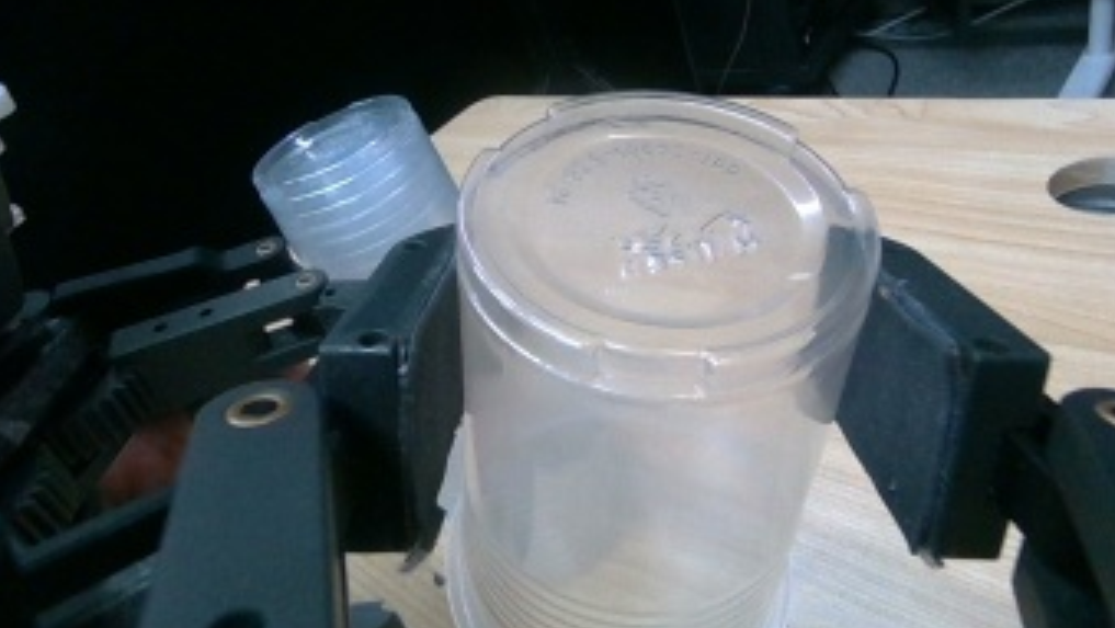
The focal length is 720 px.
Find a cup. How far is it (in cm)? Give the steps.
Pixel: (669, 241)
Endpoints: (464, 365), (842, 376)
Span in pixels = sqrt((842 - 464)**2 + (376 - 365)**2) = 378 px
Real span ~ 4.3 cm
Distance from the camera = focal length * real span / span in pixels = 720 * 4.3 / 378 = 8.2 cm
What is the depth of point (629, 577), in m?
0.086
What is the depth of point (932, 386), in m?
0.075
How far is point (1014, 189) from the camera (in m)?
0.368
